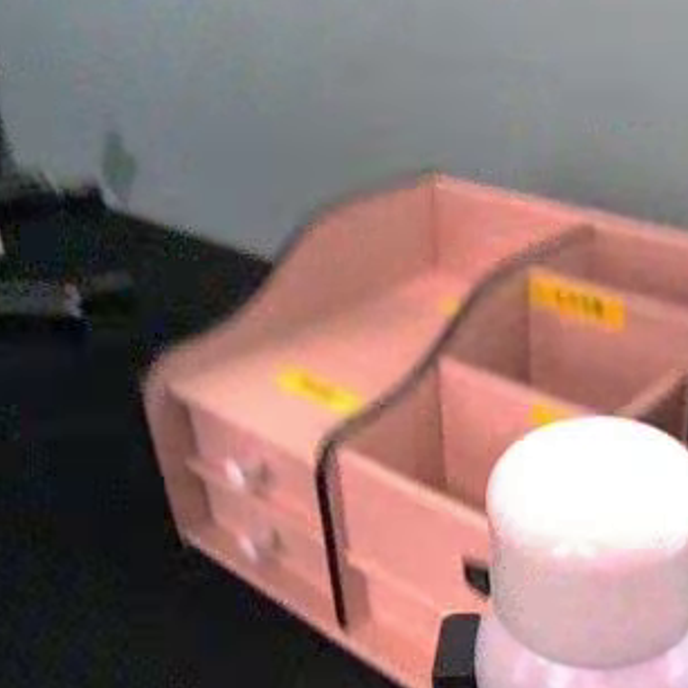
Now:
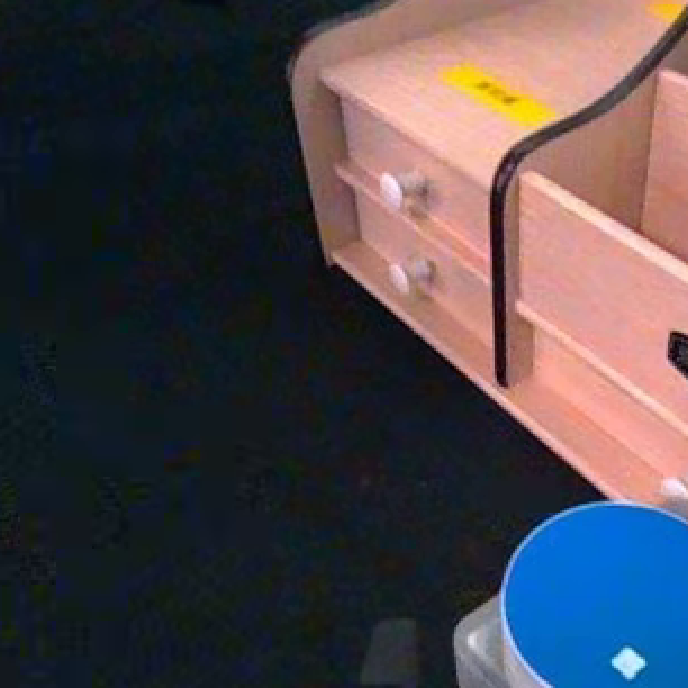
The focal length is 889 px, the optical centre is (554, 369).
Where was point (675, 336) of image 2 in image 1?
[468, 562]
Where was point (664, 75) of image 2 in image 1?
[444, 362]
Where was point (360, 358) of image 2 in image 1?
[217, 623]
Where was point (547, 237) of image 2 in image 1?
[365, 499]
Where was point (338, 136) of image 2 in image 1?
[187, 437]
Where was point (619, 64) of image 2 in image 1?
[410, 355]
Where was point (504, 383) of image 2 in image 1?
[345, 625]
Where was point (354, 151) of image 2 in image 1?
[201, 448]
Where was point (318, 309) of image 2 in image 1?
[176, 585]
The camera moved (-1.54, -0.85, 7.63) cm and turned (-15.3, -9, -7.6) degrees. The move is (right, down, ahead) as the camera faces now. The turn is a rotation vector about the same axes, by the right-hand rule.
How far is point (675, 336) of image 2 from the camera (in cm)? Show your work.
In image 1: (468, 562)
Lens distortion: small
With the camera's turn undone = (468, 562) rotated by (15.3, 9, 7.6) degrees = (600, 318)
Parallax in x = 600 - 675 = -75 px
Pixels from centre = 600 - 554 = 46 px
Depth = (focal length * move right - pixels from centre * move ahead) / parallax = (889 * (-1.54) - 46 * 7.63) / (-75) = (-1369.06 - 350.98) / (-75) = -1720.04 / (-75) = 22.9 cm
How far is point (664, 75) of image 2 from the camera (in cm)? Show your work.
In image 1: (444, 362)
Lens distortion: small
With the camera's turn undone = (444, 362) rotated by (15.3, 9, 7.6) degrees = (601, 114)
Parallax in x = 601 - 664 = -63 px
Pixels from centre = 601 - 554 = 47 px
Depth = (focal length * move right - pixels from centre * move ahead) / parallax = (889 * (-1.54) - 47 * 7.63) / (-63) = (-1369.06 - 358.61) / (-63) = -1727.67 / (-63) = 27.4 cm
